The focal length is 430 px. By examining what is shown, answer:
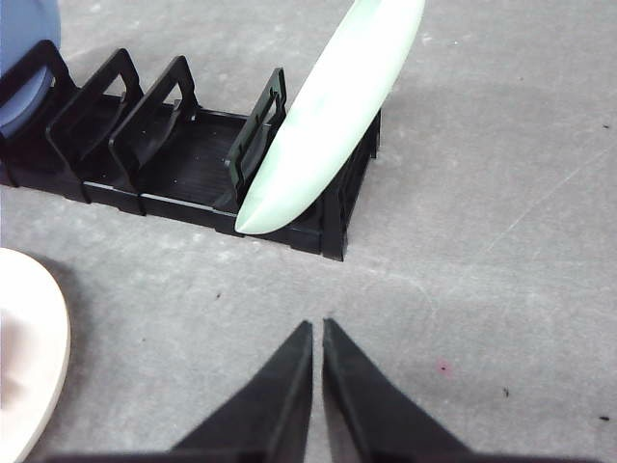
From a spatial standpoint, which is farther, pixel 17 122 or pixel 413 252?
pixel 17 122

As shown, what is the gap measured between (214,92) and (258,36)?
0.099m

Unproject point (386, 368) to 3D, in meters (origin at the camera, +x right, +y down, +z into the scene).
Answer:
(0.043, 0.085, 0.269)

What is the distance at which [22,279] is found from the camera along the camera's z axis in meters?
0.326

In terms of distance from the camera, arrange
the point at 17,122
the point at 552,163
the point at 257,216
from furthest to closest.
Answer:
the point at 17,122
the point at 552,163
the point at 257,216

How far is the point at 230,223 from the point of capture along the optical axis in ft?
1.074

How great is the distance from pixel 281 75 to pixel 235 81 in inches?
5.22

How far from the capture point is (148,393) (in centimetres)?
27.4

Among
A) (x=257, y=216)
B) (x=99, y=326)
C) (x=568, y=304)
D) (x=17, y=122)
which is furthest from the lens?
(x=17, y=122)

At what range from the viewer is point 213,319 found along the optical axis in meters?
0.298

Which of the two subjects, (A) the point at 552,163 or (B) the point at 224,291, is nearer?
(B) the point at 224,291

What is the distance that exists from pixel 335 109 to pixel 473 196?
0.189m

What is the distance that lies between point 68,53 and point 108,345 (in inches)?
14.77

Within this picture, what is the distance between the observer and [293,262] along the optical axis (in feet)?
1.045

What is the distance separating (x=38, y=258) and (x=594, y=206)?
1.390 feet

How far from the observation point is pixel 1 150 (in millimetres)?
363

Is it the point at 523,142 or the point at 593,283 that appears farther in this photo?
the point at 523,142

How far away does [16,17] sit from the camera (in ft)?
1.115

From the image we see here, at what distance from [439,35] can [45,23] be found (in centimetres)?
37.0

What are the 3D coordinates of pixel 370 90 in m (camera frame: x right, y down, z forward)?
(0.024, -0.062, 0.192)

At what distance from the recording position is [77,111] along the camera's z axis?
32.6 centimetres

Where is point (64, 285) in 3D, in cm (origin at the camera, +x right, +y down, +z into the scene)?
(-18.8, 4.1, 32.6)

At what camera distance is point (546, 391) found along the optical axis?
25.4 cm
